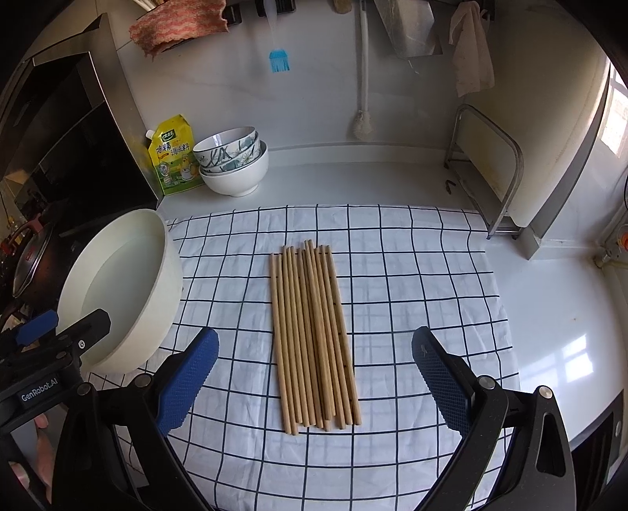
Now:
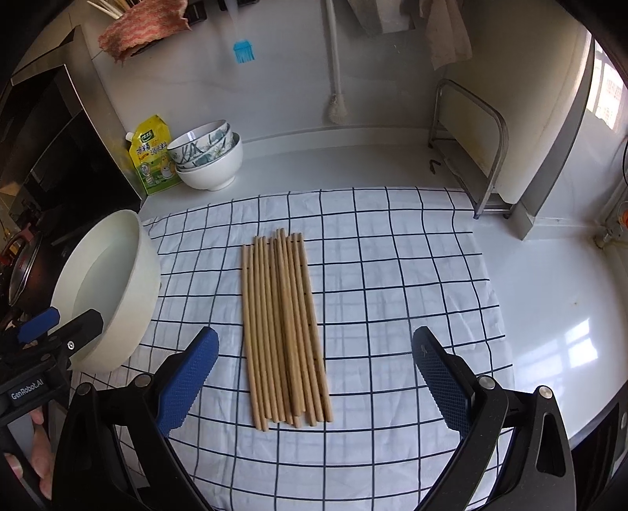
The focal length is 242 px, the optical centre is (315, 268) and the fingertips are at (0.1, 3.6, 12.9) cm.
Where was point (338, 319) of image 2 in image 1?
[366, 329]
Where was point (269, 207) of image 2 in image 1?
[297, 218]
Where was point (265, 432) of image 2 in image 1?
[295, 437]
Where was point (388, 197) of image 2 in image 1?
[411, 216]
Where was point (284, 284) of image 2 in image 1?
[314, 294]
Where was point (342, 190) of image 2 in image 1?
[369, 207]
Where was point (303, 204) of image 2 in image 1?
[331, 217]
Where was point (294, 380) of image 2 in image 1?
[325, 386]
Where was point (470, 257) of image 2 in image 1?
[483, 275]
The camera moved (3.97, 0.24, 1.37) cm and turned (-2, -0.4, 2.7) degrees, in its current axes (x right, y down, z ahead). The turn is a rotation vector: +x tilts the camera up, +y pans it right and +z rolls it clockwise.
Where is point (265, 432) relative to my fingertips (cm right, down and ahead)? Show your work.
In image 1: (295, 437)
Lens distortion: too large to triangulate
Depth ≈ 20.4 cm
Right of the camera ≈ -5.2 cm
Down from the camera ≈ 17.0 cm
From the fingertips = (right, down, depth) − fingertips = (-5.2, 17.0, 20.4) − (0.1, 3.6, 12.9) = (-5.3, 13.4, 7.5) cm
Would the fingertips close on that exact spot? no
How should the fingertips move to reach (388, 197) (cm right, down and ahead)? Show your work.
In image 1: (411, 216)
Lens distortion: too large to triangulate
Depth ≈ 31.4 cm
Right of the camera ≈ 10.2 cm
Down from the camera ≈ -9.8 cm
From the fingertips = (right, down, depth) − fingertips = (10.2, -9.8, 31.4) − (0.1, 3.6, 12.9) = (10.1, -13.4, 18.5) cm
Would the fingertips close on that exact spot? no
